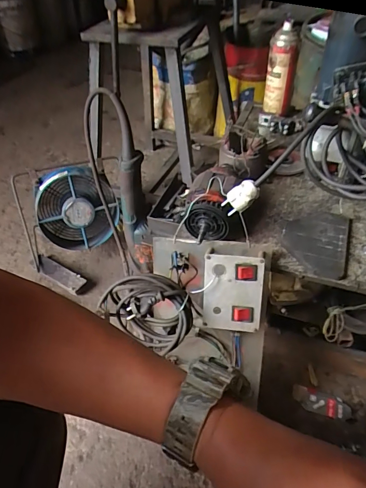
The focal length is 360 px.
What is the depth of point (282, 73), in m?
0.852
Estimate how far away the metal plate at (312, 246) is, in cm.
60.5
